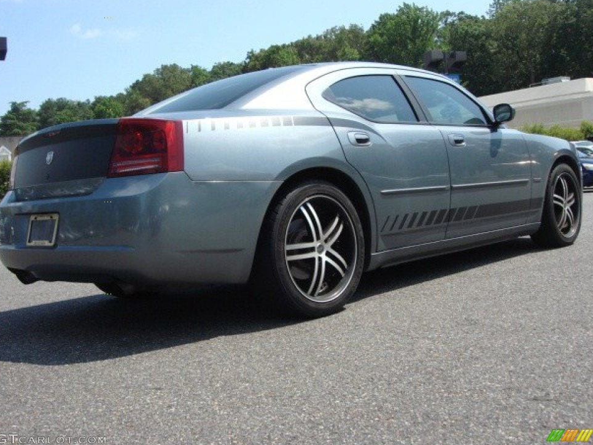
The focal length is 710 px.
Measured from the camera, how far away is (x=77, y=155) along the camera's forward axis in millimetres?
3688

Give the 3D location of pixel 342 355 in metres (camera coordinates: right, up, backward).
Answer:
(0.20, -0.59, -3.12)

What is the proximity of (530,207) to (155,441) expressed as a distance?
4.31 meters

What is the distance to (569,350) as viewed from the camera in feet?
9.99

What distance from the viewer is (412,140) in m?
4.60

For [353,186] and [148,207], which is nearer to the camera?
[148,207]

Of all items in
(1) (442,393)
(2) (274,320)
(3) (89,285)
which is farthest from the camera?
(3) (89,285)

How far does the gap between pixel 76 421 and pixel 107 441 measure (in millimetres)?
253

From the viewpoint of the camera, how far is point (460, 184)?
16.2ft

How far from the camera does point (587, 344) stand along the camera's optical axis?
3.14m

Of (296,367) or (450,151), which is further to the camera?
(450,151)

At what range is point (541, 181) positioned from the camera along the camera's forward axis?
5881 mm

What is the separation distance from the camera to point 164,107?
4.38 metres

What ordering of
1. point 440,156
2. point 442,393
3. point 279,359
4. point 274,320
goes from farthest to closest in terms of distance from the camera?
point 440,156 → point 274,320 → point 279,359 → point 442,393

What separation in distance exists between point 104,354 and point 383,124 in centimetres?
222

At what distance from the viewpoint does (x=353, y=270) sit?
13.6ft

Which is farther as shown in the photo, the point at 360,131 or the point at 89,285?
the point at 89,285

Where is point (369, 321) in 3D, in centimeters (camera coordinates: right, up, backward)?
(39, -53, -376)

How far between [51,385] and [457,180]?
9.98ft

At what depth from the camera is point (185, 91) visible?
4.85 meters

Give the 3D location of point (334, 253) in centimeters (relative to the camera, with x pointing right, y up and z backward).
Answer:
(22, -18, -407)

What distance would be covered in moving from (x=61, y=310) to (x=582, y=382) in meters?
3.32

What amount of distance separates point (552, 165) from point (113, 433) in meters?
4.82
